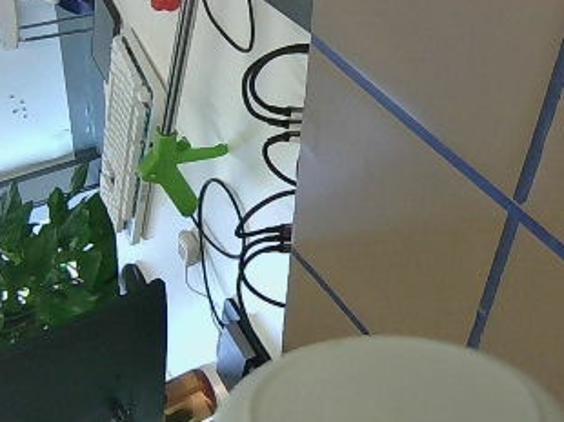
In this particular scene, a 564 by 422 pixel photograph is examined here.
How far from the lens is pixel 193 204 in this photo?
3.637 ft

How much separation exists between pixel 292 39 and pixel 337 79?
187 mm

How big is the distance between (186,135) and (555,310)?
2.415ft

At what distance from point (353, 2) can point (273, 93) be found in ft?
0.93

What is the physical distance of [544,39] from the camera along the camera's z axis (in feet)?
1.54

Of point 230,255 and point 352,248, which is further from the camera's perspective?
point 230,255

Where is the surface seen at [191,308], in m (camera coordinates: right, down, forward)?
(-0.146, 0.158, 1.393)

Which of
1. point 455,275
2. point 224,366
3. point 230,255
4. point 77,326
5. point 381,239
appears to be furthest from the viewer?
point 224,366

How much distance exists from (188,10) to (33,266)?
7.255ft

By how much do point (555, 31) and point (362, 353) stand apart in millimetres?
373

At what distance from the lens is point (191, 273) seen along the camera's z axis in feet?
4.38

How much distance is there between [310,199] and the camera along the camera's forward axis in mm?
775

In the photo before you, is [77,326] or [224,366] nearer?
[77,326]

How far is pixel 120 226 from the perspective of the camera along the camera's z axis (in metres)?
1.52

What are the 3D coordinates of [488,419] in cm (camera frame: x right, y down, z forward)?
(3.0, 3.0, 12.1)

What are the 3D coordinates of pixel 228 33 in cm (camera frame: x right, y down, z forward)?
(-6.1, -20.2, 95.8)

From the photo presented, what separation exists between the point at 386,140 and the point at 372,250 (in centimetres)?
11.2

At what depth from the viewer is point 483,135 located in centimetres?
54.3

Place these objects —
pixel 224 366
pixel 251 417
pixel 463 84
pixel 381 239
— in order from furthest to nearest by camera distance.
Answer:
pixel 224 366 > pixel 381 239 > pixel 463 84 > pixel 251 417

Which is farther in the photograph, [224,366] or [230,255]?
[224,366]

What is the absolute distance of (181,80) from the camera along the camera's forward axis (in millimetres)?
939

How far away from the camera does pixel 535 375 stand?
579 millimetres

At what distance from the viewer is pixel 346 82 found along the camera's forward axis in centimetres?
65.9
